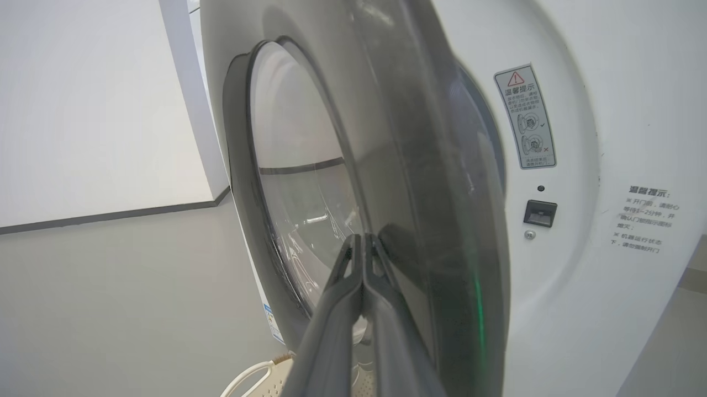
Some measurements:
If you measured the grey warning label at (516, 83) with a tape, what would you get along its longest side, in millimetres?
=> About 76 millimetres.
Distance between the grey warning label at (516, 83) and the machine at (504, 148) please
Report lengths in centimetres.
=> About 4.8 centimetres.
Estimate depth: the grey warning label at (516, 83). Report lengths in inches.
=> About 7.6 inches.
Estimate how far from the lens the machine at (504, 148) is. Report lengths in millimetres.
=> About 215 millimetres.
